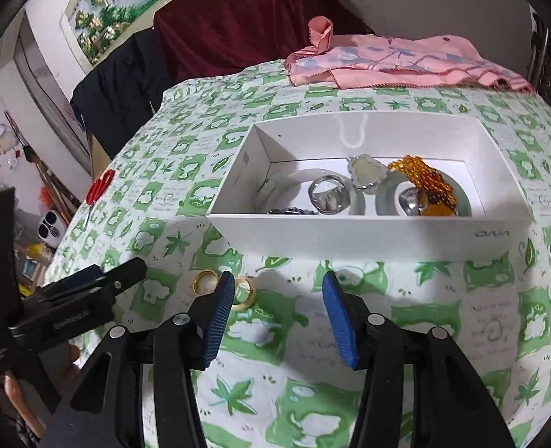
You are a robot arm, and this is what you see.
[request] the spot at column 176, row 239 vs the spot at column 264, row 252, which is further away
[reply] Measured from the camera, the farther of the spot at column 176, row 239 and the spot at column 264, row 252 is the spot at column 176, row 239.
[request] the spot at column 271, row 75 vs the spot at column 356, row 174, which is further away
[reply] Measured from the camera, the farther of the spot at column 271, row 75 and the spot at column 356, row 174 is the spot at column 271, row 75.
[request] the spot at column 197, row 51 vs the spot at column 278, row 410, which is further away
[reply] Measured from the camera, the farther of the spot at column 197, row 51 and the spot at column 278, row 410 is the spot at column 197, row 51.
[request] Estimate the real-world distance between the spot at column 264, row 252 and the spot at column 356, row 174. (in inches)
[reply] The actual distance between the spot at column 264, row 252 and the spot at column 356, row 174 is close to 3.5 inches.
